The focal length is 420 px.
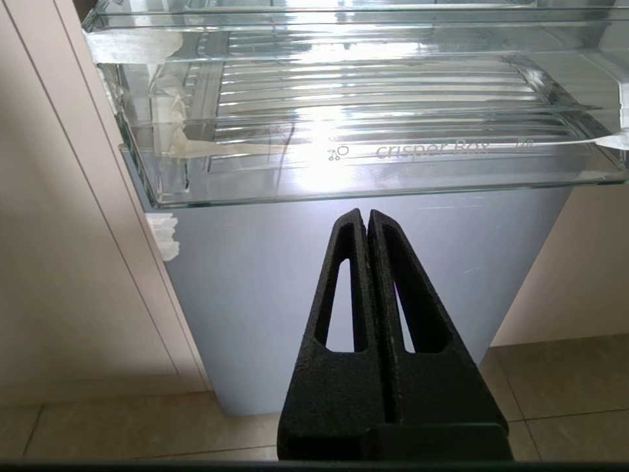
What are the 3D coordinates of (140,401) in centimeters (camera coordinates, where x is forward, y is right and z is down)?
(108.0, -43.8, 41.7)

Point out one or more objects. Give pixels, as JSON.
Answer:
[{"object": "pulled-out fridge drawer", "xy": [381, 164]}]

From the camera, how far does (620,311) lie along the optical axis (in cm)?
101.3

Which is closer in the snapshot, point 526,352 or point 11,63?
point 11,63

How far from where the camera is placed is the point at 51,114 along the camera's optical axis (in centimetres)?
55.7

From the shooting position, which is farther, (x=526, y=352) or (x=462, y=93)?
(x=526, y=352)

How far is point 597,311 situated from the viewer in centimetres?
100.5

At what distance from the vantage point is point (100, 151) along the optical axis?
0.60 metres

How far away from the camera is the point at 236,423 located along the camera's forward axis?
3.428ft

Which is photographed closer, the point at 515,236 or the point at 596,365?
the point at 515,236

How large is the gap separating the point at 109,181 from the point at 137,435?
0.70 meters

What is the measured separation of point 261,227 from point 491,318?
1.698 ft

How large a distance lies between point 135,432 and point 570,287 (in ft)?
3.53

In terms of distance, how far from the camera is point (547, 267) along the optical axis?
85.9 centimetres

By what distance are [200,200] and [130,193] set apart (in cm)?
35.2

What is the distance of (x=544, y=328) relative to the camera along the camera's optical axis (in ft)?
3.42

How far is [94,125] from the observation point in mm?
573

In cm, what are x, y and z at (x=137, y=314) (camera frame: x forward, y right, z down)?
(85.3, -35.1, 15.5)
